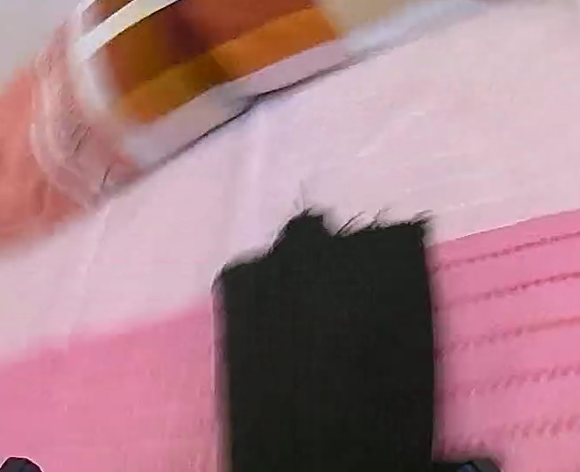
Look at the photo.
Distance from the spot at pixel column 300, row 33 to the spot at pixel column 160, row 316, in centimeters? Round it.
23
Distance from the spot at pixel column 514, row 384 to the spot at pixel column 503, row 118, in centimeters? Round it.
17
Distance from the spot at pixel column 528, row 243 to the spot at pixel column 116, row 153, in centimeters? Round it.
35
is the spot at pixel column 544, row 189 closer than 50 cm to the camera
yes
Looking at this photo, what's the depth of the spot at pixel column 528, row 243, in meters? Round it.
0.24
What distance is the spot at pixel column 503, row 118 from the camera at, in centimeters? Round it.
31
